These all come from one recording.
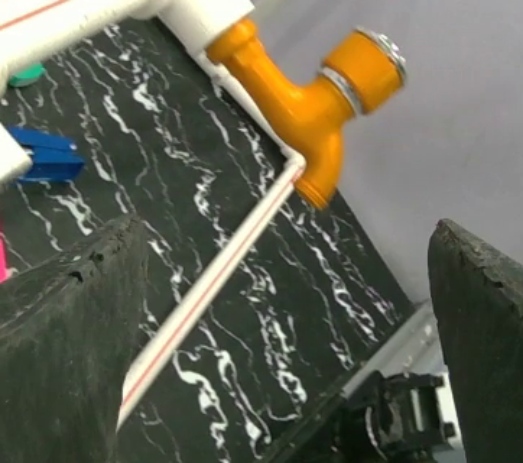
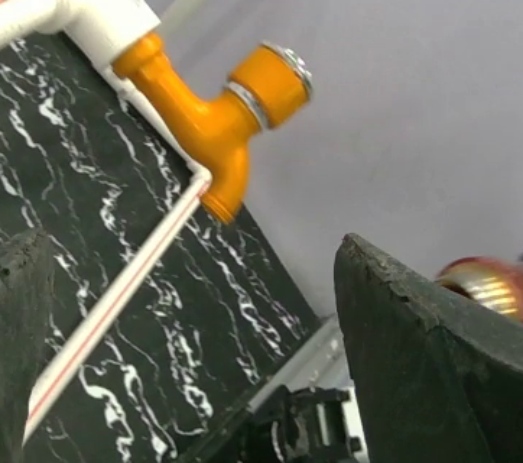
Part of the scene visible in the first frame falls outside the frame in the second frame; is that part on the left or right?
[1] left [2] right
1
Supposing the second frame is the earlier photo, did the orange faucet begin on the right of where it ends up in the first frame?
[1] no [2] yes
1
